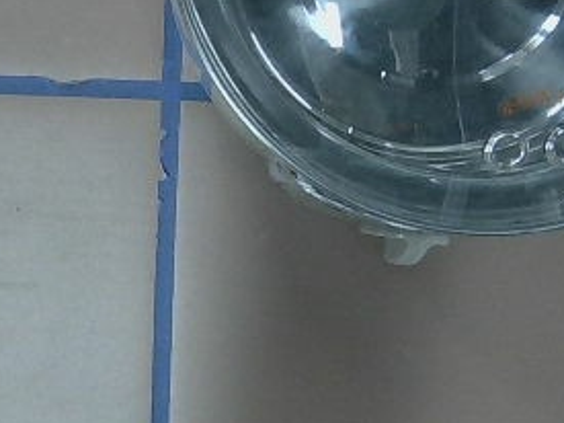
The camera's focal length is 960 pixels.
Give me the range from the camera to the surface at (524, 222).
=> 368 millimetres.
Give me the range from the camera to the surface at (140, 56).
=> 494 millimetres.
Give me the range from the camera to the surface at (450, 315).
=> 518 millimetres.
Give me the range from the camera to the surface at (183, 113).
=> 499 millimetres.
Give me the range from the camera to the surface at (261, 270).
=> 510 millimetres.
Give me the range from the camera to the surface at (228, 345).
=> 514 millimetres.
